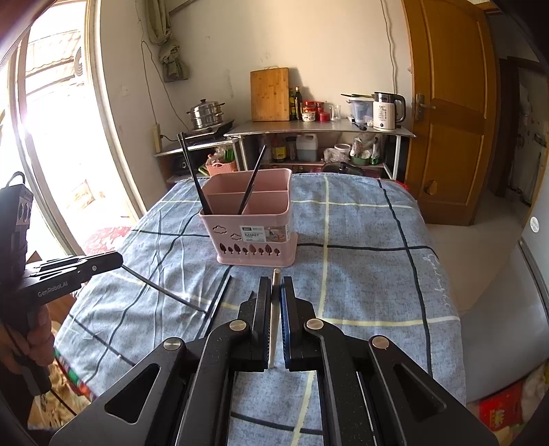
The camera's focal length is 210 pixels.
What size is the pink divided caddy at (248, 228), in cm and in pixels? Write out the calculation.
Actual span: about 17.2 cm
Endpoints: (243, 171), (252, 265)
Span in the image = sqrt((252 - 243)^2 + (265 - 171)^2) = 94 px
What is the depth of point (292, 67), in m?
1.250
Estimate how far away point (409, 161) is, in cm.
116.6
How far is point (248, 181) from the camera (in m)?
0.377
